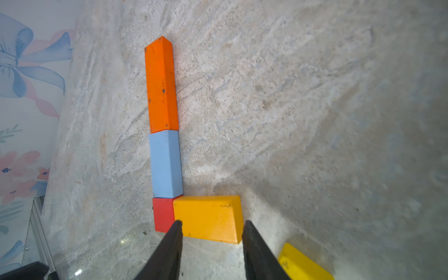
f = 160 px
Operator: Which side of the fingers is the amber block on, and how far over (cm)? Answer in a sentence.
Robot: My estimate is 0.5 cm left.
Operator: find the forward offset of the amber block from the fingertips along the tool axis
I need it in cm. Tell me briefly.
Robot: Looks like 2.2 cm.
